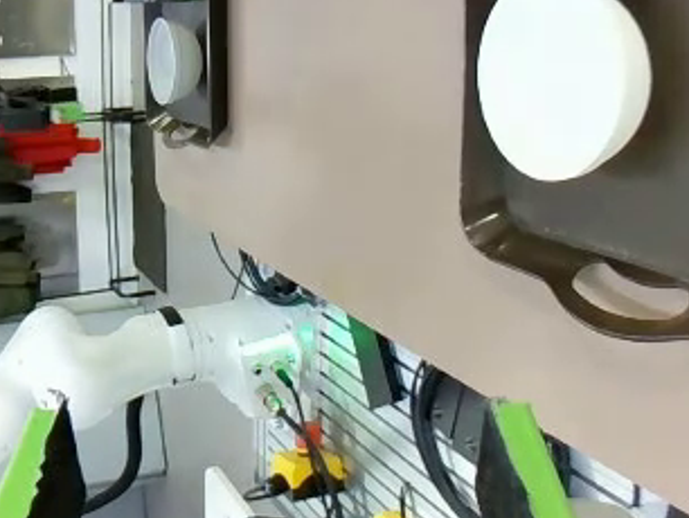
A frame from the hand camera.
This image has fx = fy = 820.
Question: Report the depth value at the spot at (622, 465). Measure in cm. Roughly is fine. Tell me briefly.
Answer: In camera coordinates, the spot at (622, 465) has a depth of 48 centimetres.

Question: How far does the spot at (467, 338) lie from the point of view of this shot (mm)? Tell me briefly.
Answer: The spot at (467, 338) has a depth from the camera of 613 millimetres.

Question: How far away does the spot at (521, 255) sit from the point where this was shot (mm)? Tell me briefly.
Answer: The spot at (521, 255) sits 516 millimetres from the camera.

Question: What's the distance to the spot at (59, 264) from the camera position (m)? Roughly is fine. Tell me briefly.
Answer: The distance between the lens and the spot at (59, 264) is 4.55 metres.

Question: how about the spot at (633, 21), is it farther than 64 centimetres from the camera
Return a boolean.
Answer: false

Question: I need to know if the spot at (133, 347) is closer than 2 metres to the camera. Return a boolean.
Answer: true

